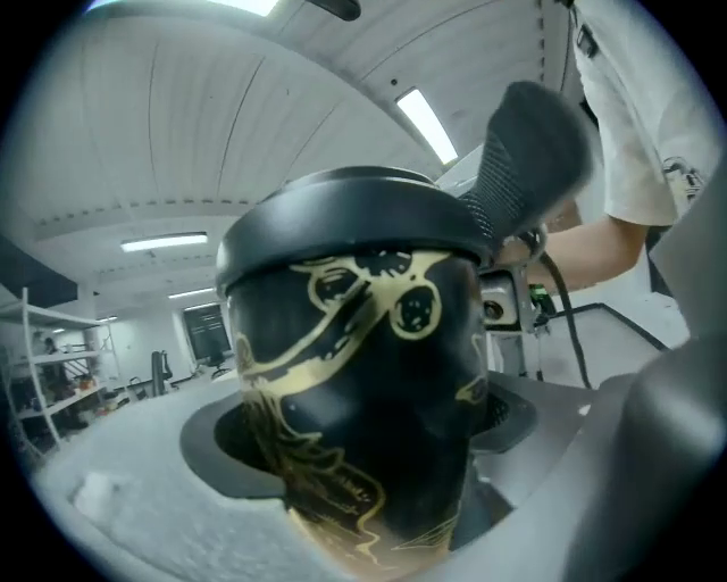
Prompt: Which is nearer to us in this shot, pixel (316, 134) or pixel (249, 184)?
Response: Pixel (316, 134).

Prompt: How distant is pixel (249, 184) from pixel (299, 157)?
Response: 0.7 meters.

Prompt: How long would a straight line from pixel (207, 257) to pixel (316, 134) be?
Response: 3.2 meters.

Prompt: Is pixel (299, 157) in front of pixel (236, 214), as seen from the camera?
Response: Yes.

Prompt: How far from the camera would you say pixel (412, 147) is?
Response: 1.5 meters.

Prompt: What is the distance between the camera and pixel (253, 199)?
Response: 1.9 meters.

Prompt: How long would a straight line from pixel (236, 214) to pixel (412, 147) be?
Response: 2.2 meters.

